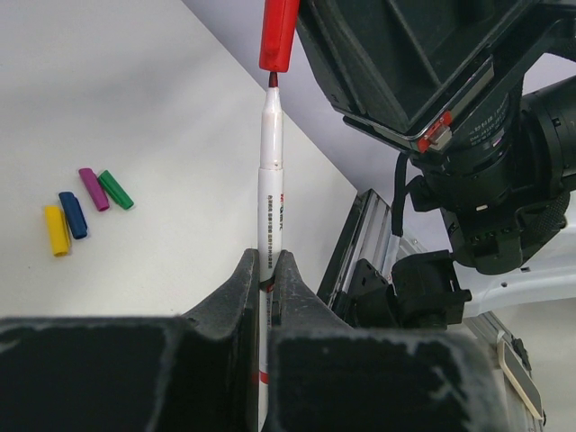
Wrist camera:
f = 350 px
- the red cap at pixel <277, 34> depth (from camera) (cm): 11.6
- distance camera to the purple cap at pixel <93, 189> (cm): 31.7
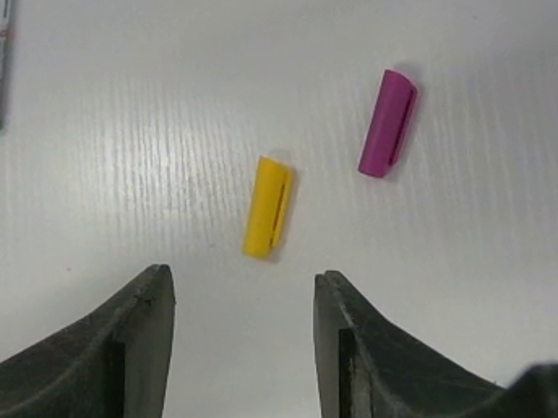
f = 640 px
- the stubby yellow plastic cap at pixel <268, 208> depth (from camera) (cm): 26.5
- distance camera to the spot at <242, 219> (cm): 27.7
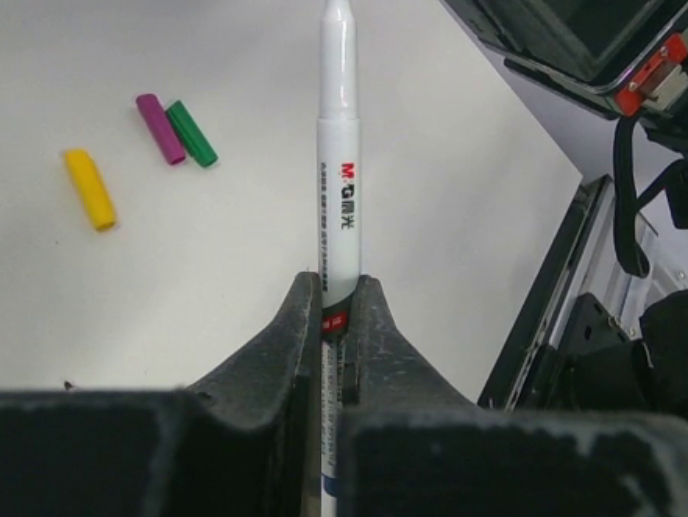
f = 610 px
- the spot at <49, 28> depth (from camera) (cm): 33.2
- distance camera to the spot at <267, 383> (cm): 8.6
